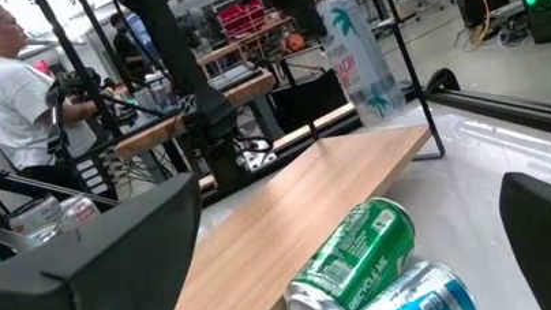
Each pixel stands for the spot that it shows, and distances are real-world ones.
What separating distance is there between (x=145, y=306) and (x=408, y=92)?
2.648 feet

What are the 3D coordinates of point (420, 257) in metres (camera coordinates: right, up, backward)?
(0.134, -0.094, -0.403)

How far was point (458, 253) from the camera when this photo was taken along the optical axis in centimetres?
38.3

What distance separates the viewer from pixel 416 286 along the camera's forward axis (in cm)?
30.4

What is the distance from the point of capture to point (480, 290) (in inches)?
13.26

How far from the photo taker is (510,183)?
107mm

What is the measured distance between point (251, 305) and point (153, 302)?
0.31 metres

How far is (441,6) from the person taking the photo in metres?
4.39

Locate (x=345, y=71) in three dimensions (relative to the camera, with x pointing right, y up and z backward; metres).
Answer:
(0.083, 0.098, -0.509)

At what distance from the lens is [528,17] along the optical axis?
10.423 feet

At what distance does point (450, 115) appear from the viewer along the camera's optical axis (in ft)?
2.10

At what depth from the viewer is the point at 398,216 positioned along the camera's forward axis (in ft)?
1.28

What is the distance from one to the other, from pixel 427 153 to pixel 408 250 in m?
0.22

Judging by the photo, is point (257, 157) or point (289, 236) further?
point (257, 157)

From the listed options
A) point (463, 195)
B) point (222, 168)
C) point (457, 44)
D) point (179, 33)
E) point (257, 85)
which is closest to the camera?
point (463, 195)

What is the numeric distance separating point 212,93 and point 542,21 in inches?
128.47

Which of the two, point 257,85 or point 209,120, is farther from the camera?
point 257,85

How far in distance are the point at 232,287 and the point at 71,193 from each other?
1.408 ft

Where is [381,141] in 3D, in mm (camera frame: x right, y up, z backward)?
(139, 18, -568)

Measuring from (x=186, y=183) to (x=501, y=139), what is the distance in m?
0.50

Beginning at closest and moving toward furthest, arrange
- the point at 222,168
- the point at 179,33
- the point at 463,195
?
the point at 463,195 < the point at 179,33 < the point at 222,168

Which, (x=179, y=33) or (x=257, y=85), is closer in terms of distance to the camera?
(x=179, y=33)

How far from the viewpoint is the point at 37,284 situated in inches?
2.31
